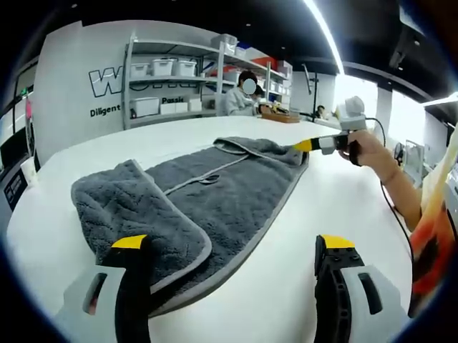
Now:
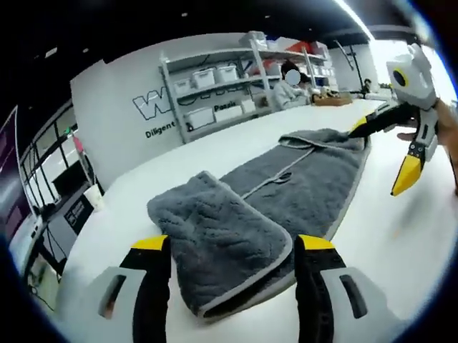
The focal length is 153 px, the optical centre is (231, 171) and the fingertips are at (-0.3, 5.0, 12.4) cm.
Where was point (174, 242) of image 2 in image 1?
[91, 228]
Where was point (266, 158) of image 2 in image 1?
[197, 158]
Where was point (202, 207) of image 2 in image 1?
[121, 195]
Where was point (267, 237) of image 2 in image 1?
[184, 237]
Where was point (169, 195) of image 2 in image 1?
[93, 178]
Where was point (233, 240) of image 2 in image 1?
[150, 235]
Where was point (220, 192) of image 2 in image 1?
[142, 183]
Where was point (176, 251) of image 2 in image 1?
[92, 240]
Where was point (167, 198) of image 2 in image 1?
[90, 180]
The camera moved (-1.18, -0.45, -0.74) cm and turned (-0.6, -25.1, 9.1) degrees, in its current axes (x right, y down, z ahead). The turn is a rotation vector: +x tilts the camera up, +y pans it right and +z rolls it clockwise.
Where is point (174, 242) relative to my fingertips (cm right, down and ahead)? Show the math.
Match in image 1: (91, 228)
Lens distortion: too large to triangulate
Depth ≈ 13.7 cm
Right of the camera ≈ -5.9 cm
Down from the camera ≈ 7.4 cm
From the fingertips = (right, down, depth) - fingertips = (-5.9, 7.4, 13.7) - (-0.3, 5.0, 12.4) = (-5.6, 2.4, 1.3) cm
Would the fingertips close on that exact spot? no
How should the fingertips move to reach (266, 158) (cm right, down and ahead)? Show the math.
Match in image 1: (197, 158)
Lens distortion: small
Without the rotation = (197, 158) rotated by (0.6, 25.1, -9.1) degrees = (263, 157)
Disparity in x = 263 - 266 = -3 px, too small to triangulate
Depth ≈ 34.3 cm
Right of the camera = (x - centre x) · depth / focal length = (266 - 231) · 34.3 / 153 = 7.8 cm
Down from the camera = (y - centre y) · depth / focal length = (158 - 171) · 34.3 / 153 = -2.9 cm
From the fingertips = (right, down, depth) - fingertips = (7.8, -2.9, 34.3) - (-0.3, 5.0, 12.4) = (8.1, -7.9, 21.9) cm
Would the fingertips close on that exact spot? no
